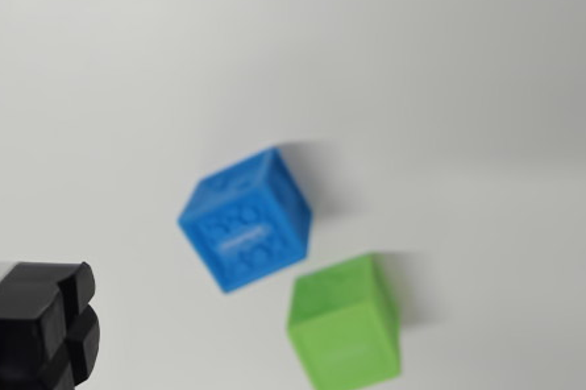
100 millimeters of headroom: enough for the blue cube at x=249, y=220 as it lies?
Yes.

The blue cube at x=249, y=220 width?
About 69 millimeters.

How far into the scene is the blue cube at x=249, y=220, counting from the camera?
About 369 millimeters.

